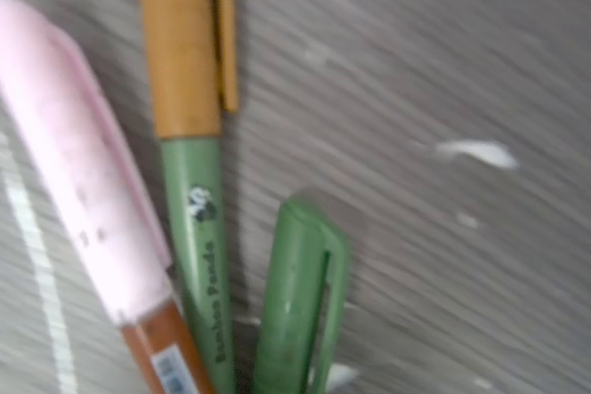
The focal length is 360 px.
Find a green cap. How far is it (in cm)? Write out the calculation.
Position in the image: (295, 328)
Edge pixels: (260, 329), (336, 342)
Size in the image = sqrt((336 - 260)^2 + (342 - 329)^2) = 77 px
Actual size ≈ 1.7 cm
Distance = focal length * actual size / size in the image = 360 * 1.7 / 77 = 7.9 cm
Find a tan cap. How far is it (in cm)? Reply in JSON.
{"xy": [178, 24], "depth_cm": 6.5}
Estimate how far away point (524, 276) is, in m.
0.085
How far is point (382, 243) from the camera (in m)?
0.084
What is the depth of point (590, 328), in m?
0.087
